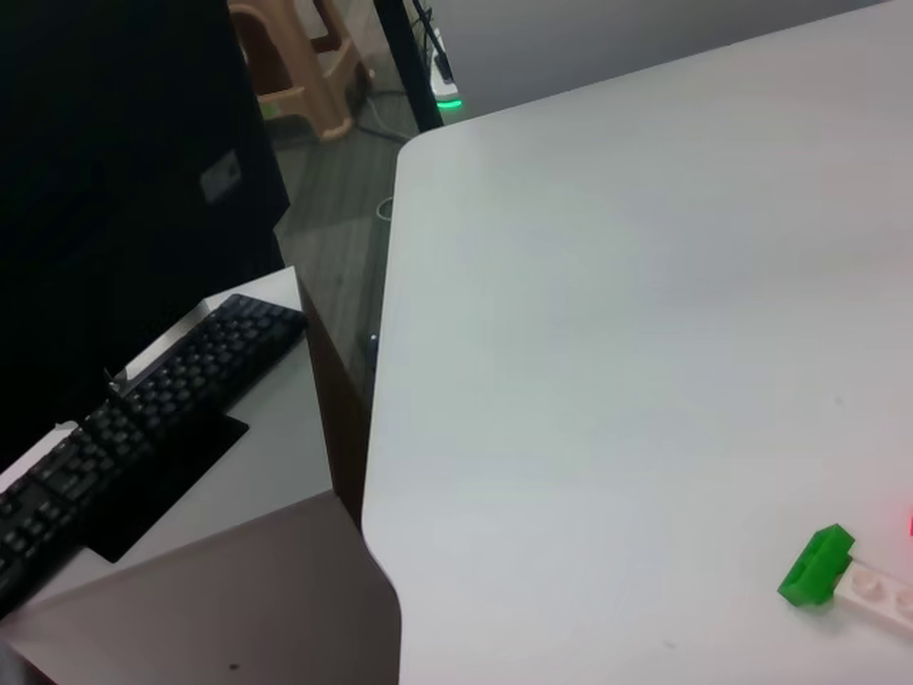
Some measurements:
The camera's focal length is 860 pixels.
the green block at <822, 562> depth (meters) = 0.324
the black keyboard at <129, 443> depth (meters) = 0.789
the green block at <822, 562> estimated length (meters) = 0.034
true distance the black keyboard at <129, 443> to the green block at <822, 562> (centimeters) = 63.8
